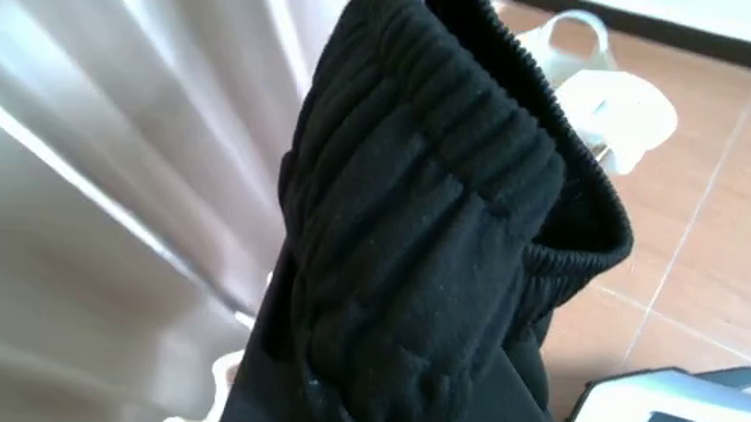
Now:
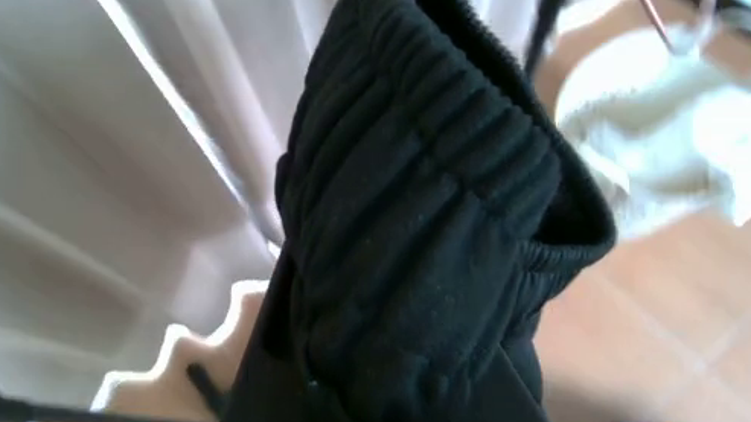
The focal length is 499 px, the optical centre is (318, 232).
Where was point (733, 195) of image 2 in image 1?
[611, 151]
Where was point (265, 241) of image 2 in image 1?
[232, 312]
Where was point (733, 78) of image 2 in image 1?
[583, 62]
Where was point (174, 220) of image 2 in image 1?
[138, 313]
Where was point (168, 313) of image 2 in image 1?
[154, 404]
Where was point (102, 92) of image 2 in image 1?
[42, 214]
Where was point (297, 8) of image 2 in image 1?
[197, 100]
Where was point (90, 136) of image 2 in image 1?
[40, 256]
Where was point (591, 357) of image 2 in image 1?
[554, 331]
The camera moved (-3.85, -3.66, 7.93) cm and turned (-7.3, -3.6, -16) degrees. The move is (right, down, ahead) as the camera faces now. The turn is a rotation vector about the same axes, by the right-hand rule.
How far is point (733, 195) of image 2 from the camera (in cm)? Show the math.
Same point in image 1: (611, 151)
Lens distortion: small
Corrected for the turn = (611, 151) rotated by (7.3, 3.6, 16) degrees = (682, 175)
Parallax in x = 682 - 733 = -51 px
Pixels from centre = 682 - 318 = 364 px
Depth = (focal length * move right - pixels from centre * move ahead) / parallax = (499 * (-3.85) - 364 * 7.93) / (-51) = (-1921.15 - 2886.52) / (-51) = -4807.67 / (-51) = 94.3 cm
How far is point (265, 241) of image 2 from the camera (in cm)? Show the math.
Same point in image 1: (232, 312)
Lens distortion: small
Corrected for the turn = (232, 312) rotated by (7.3, 3.6, 16) degrees = (255, 226)
Parallax in y = 226 - 241 = -15 px
Pixels from centre = 226 - 232 = -6 px
Depth = (focal length * move down - pixels from centre * move ahead) / parallax = (499 * (-3.66) - (-6) * 7.93) / (-15) = (-1826.34 - (-47.58)) / (-15) = -1778.76 / (-15) = 118.6 cm
